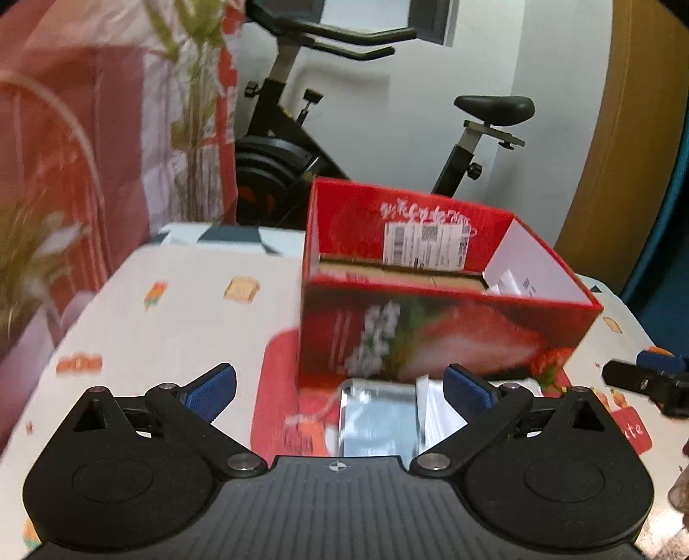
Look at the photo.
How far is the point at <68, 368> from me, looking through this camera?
About 24.8 centimetres
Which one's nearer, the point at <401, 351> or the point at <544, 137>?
The point at <401, 351>
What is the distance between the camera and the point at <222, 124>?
About 65.1 centimetres
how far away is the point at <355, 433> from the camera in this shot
About 23.5 centimetres
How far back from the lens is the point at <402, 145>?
About 110.4 centimetres
